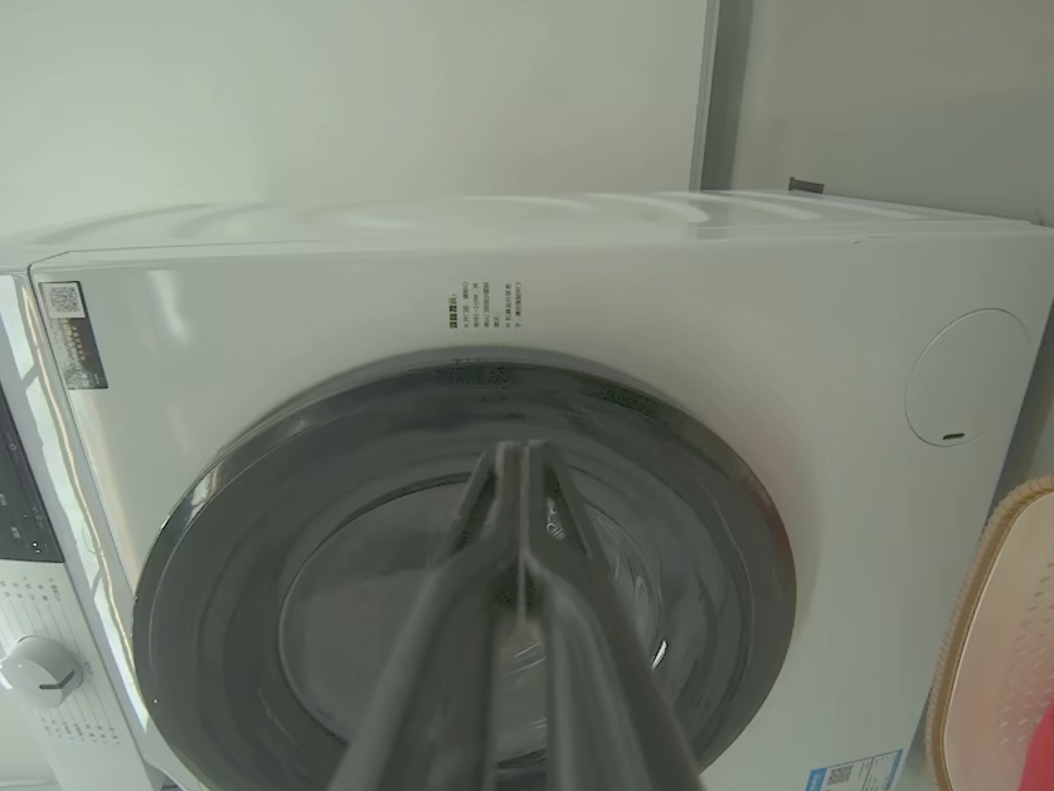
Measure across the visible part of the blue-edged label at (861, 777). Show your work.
Physical size ~ 10.2 cm
Edge pixels: (805, 790), (899, 769)
Size in pixels = sqrt((899 - 805)**2 + (790 - 769)**2) = 96 px
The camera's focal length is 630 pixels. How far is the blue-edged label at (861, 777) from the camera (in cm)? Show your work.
Distance = focal length * physical size / size in pixels = 630 * 10.2 / 96 = 66.9 cm
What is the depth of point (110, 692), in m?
0.533
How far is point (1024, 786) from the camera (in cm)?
40.7
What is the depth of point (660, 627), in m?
0.497
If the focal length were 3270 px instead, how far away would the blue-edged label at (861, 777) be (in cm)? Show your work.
Distance = focal length * physical size / size in pixels = 3270 * 10.2 / 96 = 347.4 cm
